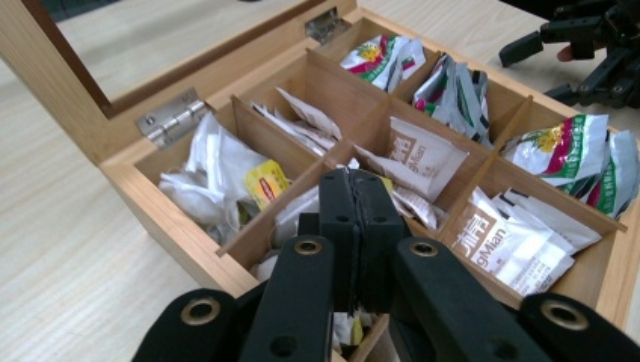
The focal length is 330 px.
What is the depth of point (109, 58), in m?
0.325
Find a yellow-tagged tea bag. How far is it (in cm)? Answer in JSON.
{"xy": [264, 180], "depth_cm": 18.1}
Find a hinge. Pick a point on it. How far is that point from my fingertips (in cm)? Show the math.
Where the fingertips would meet: at (348, 202), depth: about 11.4 cm
Hinge: at (165, 124), depth: about 18.2 cm
Ahead = object depth - fingertip depth = 18.2 - 11.4 = 6.8 cm
Right of the fingertips: about -9.6 cm
Down from the fingertips: about -3.9 cm
Total distance = sqrt(ahead^2 + right^2 + down^2) = sqrt(6.8^2 + (-9.6)^2 + (-3.9)^2) = 12.4 cm
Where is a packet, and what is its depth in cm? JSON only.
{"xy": [559, 153], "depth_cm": 20.0}
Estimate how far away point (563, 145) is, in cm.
20.1
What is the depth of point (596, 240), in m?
0.174
